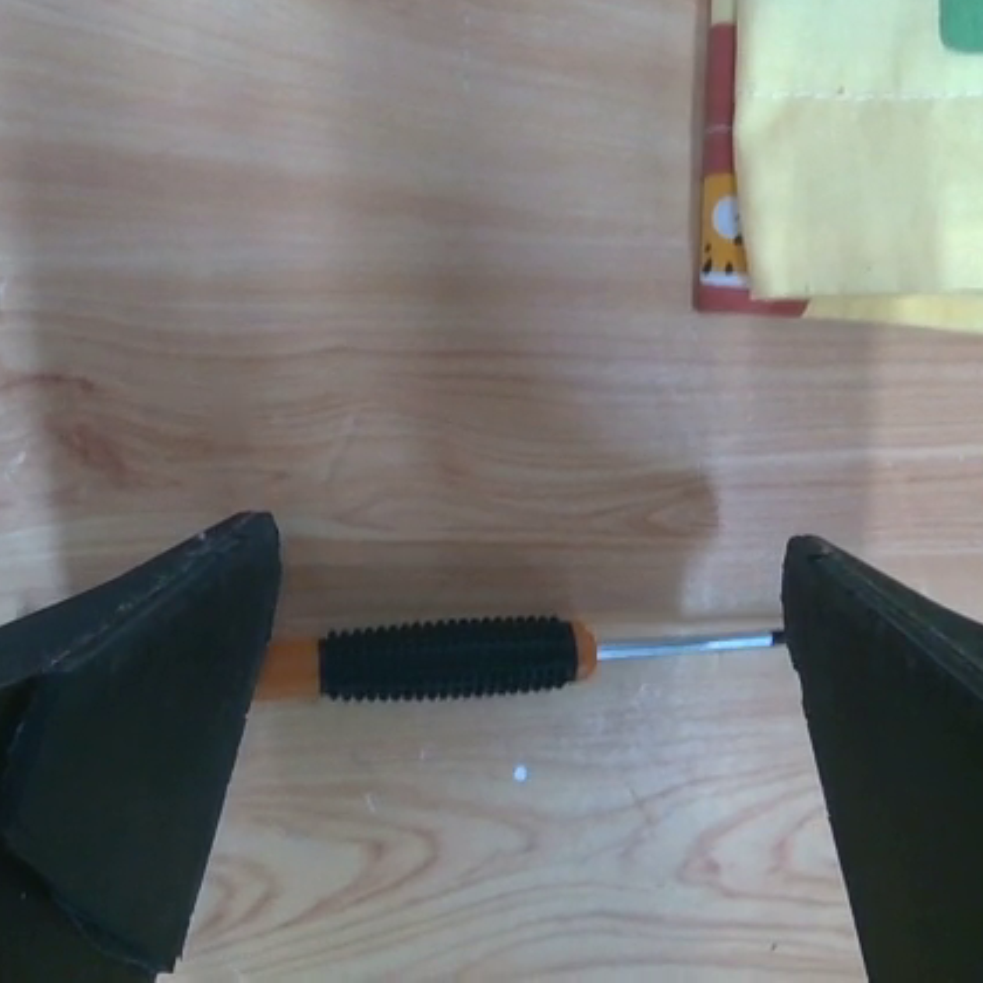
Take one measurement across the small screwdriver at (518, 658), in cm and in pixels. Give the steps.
Actual size ~ 1.2 cm
Edges: (517, 619), (520, 692)
Size in pixels = sqrt((520 - 517)**2 + (692 - 619)**2) = 73 px
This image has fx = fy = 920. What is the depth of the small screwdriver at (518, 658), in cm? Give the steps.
Distance = focal length * actual size / size in pixels = 920 * 1.2 / 73 = 15.1 cm
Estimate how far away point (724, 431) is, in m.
0.167
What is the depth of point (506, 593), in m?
0.162
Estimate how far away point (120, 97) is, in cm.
13.8
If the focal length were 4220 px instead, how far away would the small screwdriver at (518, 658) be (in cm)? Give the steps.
Distance = focal length * actual size / size in pixels = 4220 * 1.2 / 73 = 69.4 cm
